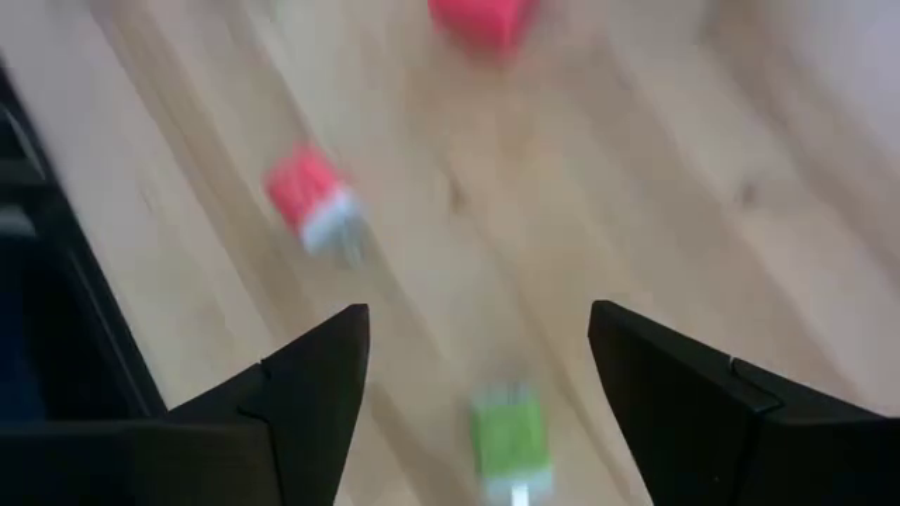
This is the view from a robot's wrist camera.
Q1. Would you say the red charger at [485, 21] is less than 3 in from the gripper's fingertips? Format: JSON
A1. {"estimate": false}

